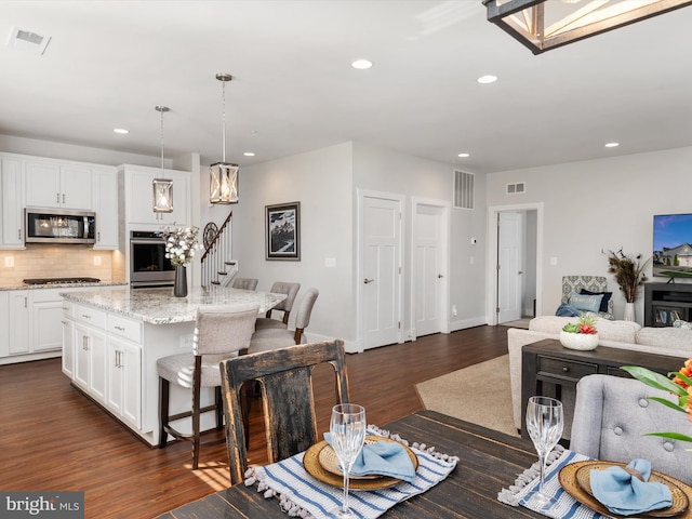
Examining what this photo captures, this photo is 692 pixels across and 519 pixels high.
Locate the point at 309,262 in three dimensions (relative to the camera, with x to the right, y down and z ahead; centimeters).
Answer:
(-52, 4, 641)

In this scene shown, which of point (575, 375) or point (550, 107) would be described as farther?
point (550, 107)

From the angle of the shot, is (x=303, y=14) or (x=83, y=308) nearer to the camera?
(x=303, y=14)

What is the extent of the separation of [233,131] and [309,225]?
1.70 m

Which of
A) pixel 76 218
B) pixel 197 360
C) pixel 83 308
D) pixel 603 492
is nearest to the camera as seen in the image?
pixel 603 492

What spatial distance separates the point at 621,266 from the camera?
6480 mm

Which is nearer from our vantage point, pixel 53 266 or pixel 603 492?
pixel 603 492

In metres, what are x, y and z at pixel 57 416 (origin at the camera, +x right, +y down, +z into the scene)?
(-2.29, 1.25, 3.56)

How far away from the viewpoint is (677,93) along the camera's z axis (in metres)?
4.02

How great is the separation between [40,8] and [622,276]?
7139mm

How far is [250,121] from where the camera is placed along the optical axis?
4922 mm

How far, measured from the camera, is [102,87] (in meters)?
3.89

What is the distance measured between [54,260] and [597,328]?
642 cm

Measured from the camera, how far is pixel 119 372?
3.26 meters

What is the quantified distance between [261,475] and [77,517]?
174cm

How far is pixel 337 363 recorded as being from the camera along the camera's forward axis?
157 centimetres

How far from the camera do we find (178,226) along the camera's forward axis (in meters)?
6.54

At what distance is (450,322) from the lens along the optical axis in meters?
7.44

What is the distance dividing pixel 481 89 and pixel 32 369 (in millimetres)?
5593

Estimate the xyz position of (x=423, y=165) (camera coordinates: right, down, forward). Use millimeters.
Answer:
(1185, -1434, 6867)

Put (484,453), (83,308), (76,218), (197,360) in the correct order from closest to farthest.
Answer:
(484,453)
(197,360)
(83,308)
(76,218)

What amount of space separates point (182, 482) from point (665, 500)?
2411mm

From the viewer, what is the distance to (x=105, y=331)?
3457mm
